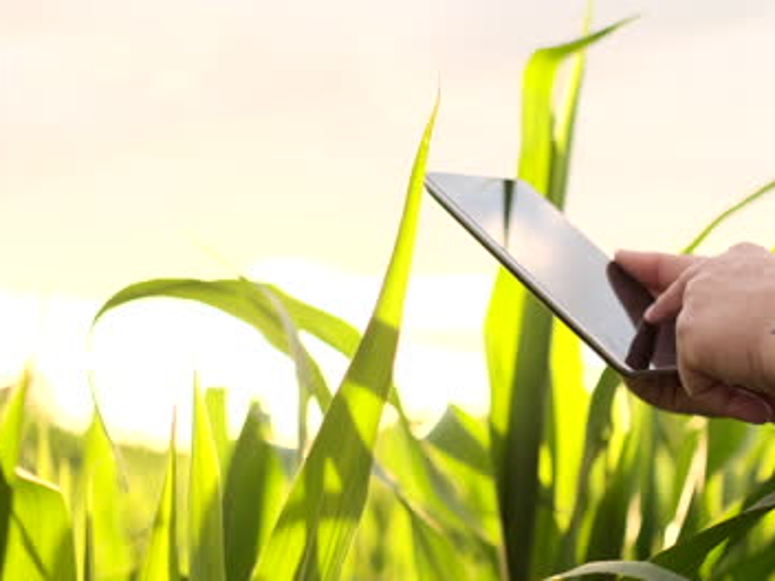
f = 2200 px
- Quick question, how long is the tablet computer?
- 0.22 m.
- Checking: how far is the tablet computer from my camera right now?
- 1.57 m.
